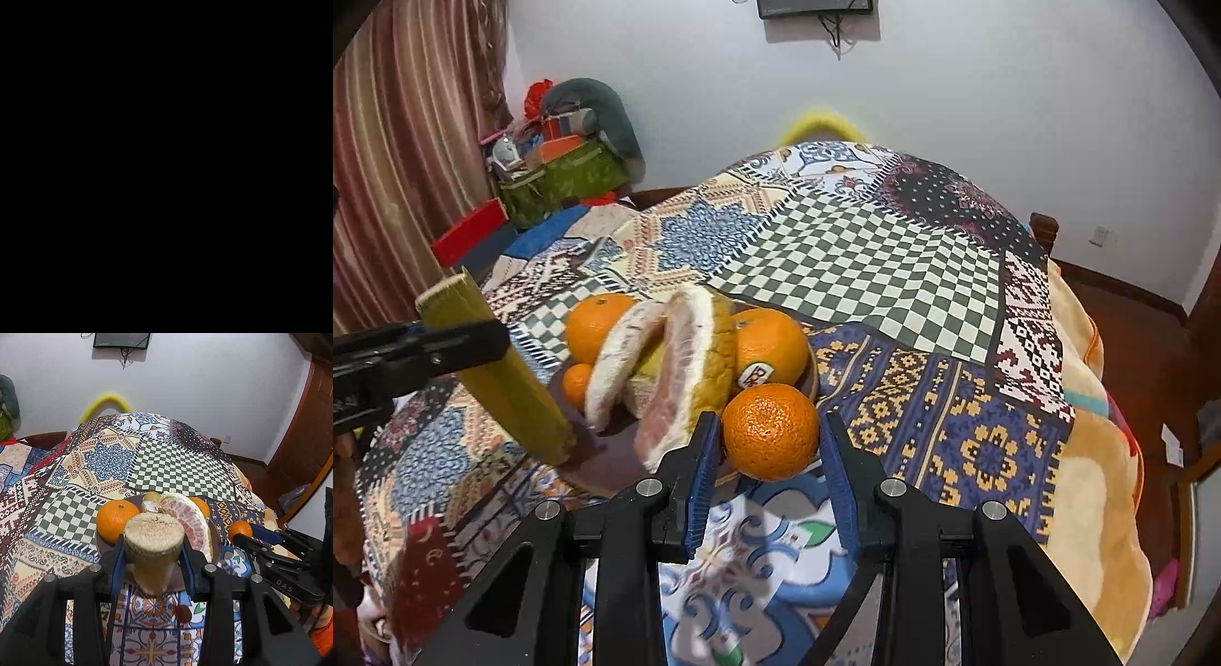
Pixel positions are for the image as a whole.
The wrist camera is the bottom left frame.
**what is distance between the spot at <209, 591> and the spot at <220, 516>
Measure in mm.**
252 mm

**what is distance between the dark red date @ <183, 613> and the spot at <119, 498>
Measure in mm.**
229 mm

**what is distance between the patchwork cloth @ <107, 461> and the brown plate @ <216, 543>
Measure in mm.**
295 mm

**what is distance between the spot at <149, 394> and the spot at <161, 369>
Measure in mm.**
253 mm

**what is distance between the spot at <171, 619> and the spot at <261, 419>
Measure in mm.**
2002 mm

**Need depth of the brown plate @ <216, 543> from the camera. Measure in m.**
0.234 m

